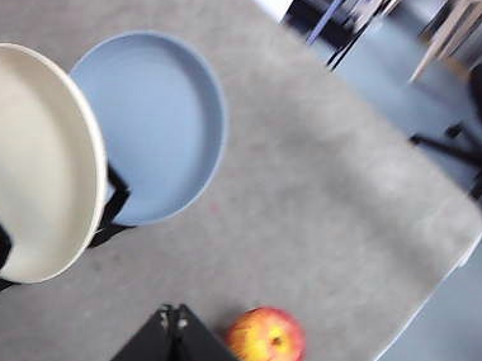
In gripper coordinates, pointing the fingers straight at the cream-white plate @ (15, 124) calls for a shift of 5.4 in to the left and 1.4 in down.
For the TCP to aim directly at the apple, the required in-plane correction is 3.5 in to the right and 9.4 in down.
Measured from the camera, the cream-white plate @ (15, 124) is 19.8 in away.
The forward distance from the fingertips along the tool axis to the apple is 14.1 in.
